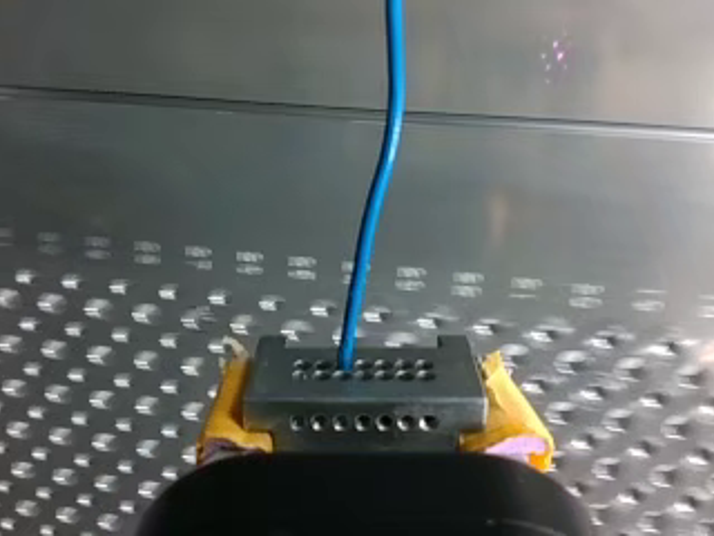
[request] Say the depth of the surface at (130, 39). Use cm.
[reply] roughly 23.0 centimetres
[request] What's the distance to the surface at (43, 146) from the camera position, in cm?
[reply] roughly 24.7 centimetres
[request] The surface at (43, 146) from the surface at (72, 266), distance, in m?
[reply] roughly 0.046 metres
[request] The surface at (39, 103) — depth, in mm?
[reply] roughly 242 millimetres
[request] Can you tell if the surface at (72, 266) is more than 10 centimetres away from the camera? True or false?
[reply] true
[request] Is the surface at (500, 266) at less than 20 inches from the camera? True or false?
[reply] true
